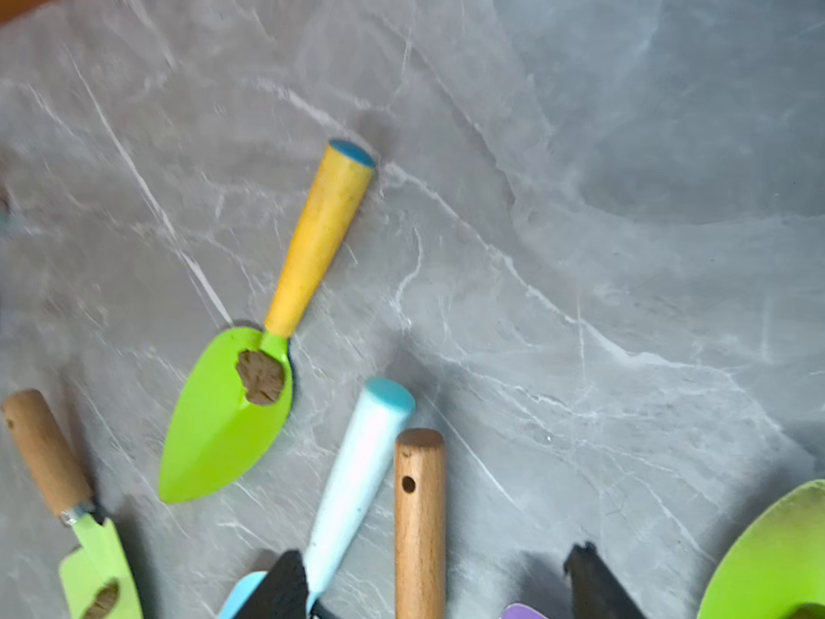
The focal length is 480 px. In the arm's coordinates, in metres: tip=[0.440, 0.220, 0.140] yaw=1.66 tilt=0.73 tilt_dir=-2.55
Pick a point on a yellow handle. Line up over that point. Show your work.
Yellow handle: pixel (346, 165)
Going straight down, the gripper lands at: (555, 476)
Error right in the picture ≈ -0.085 m
Error up in the picture ≈ 0.130 m
Picture right, in the arm's axes = (cos(yaw), sin(yaw)) = (cos(1.66), sin(1.66)) = (-0.089, 0.996)
Picture up, in the arm's axes = (-sin(yaw), cos(yaw)) = (-0.996, -0.089)
Move = error right * picture right + error up * picture up = -0.085 * (-0.089, 0.996) + 0.130 * (-0.996, -0.089) = (-0.122, -0.096) m
Goal = tip + move = (0.440, 0.220) + (-0.122, -0.096) = (0.318, 0.124) m
Distance to move = sqrt((-0.122)^2 + (-0.096)^2) = 0.155 m
Lined up before moving (within 0.02 m)? 0.155 >= 0.02, so no
